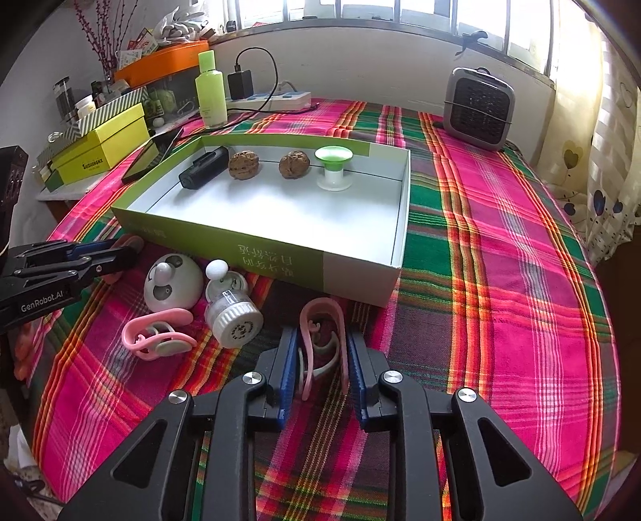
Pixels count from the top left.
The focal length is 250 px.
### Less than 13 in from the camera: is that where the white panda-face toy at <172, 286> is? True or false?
true

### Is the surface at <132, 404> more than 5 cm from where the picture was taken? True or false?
true

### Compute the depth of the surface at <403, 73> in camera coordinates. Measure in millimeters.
I'd say 427 mm.

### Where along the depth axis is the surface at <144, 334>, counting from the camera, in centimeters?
Roughly 11.7 cm.

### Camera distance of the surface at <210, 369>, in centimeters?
Roughly 11.6 cm.

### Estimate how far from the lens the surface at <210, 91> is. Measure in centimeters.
It's 31.5 cm away.

